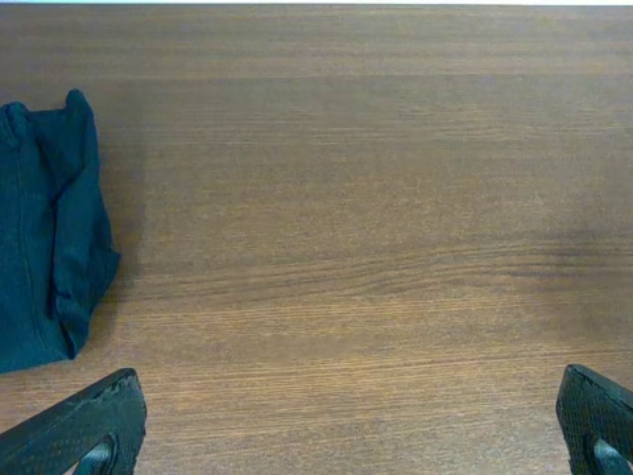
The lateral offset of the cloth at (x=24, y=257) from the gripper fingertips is 25.2 centimeters to the left.
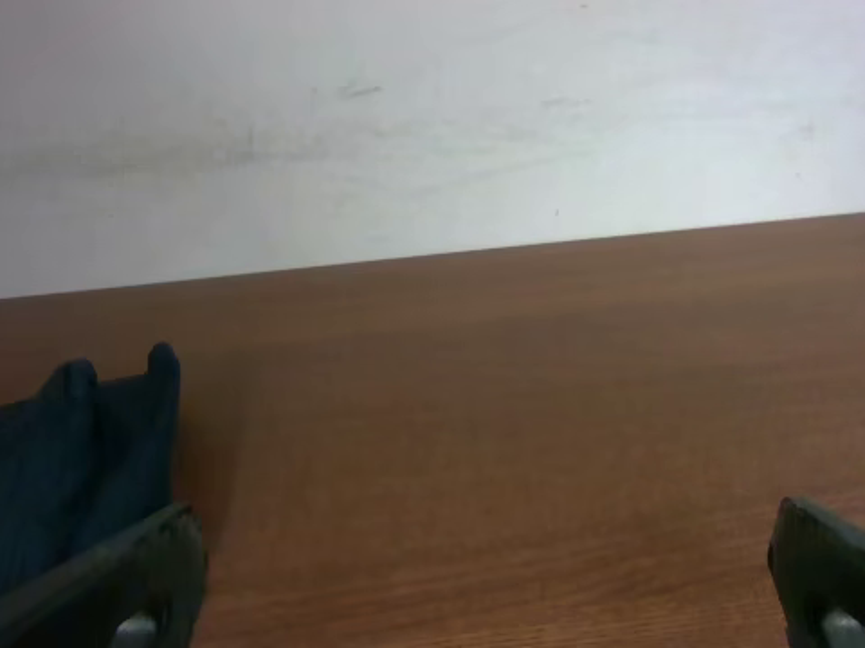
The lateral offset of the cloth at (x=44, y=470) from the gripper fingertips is 24.4 centimeters to the left.
